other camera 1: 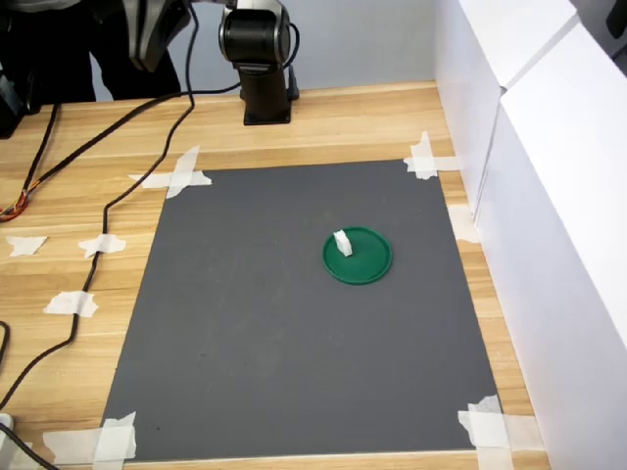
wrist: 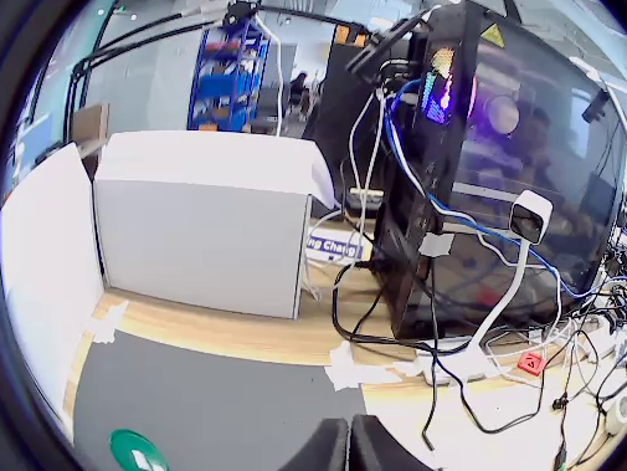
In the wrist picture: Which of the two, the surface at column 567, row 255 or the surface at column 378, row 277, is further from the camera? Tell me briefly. My answer is the surface at column 378, row 277.
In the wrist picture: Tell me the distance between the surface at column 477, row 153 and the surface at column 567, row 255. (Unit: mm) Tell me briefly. Straight line: 278mm.
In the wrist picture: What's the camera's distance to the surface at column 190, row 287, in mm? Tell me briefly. 480mm, roughly.
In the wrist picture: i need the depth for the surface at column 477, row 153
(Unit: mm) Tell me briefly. Close to 362mm.
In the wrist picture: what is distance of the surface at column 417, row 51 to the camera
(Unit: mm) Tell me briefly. I'd estimate 442mm.
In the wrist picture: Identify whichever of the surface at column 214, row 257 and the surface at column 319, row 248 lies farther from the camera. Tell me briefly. It would be the surface at column 319, row 248.
